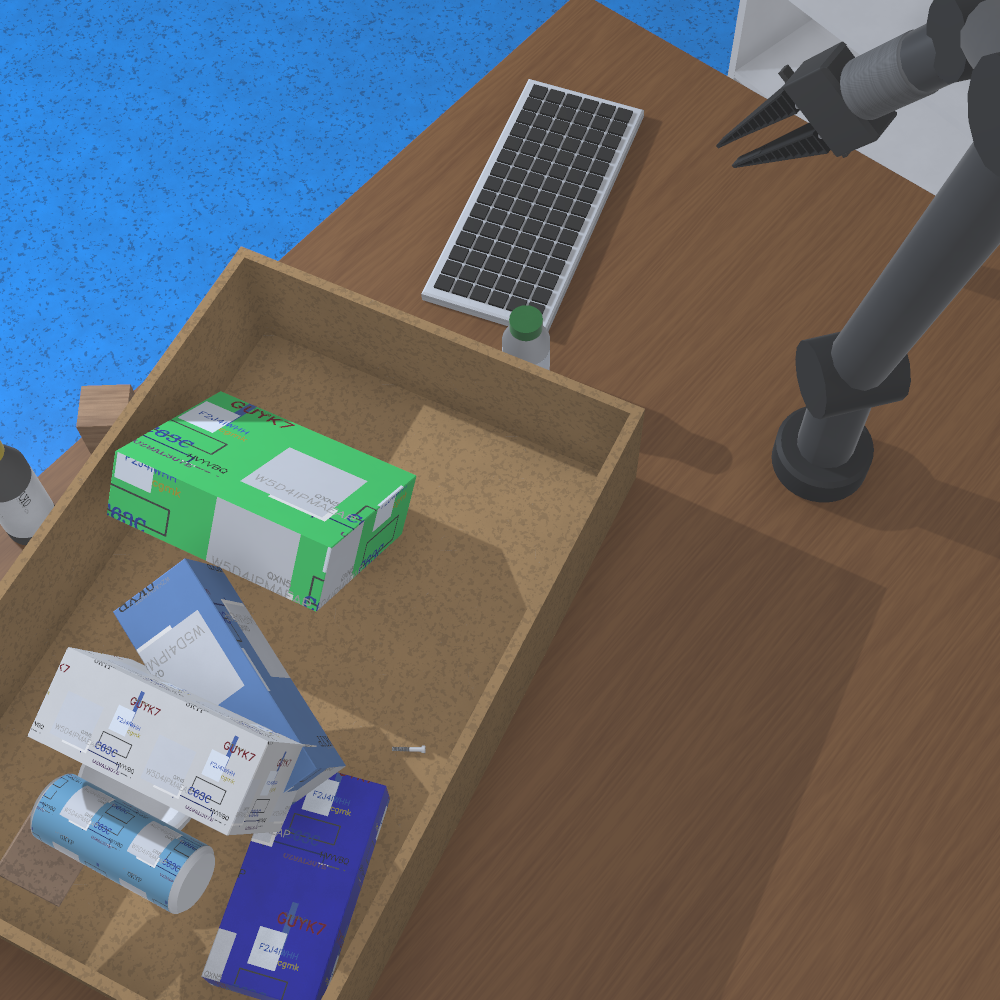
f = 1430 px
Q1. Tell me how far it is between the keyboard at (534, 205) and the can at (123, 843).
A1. Around 2.5 feet.

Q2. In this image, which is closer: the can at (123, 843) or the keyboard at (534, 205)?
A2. The can.

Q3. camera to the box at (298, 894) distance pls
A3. Around 3.6 feet.

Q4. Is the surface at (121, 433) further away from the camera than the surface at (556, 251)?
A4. No.

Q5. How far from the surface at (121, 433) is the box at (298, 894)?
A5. Around 1.4 feet.

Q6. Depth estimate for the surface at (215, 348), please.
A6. Around 4.3 feet.

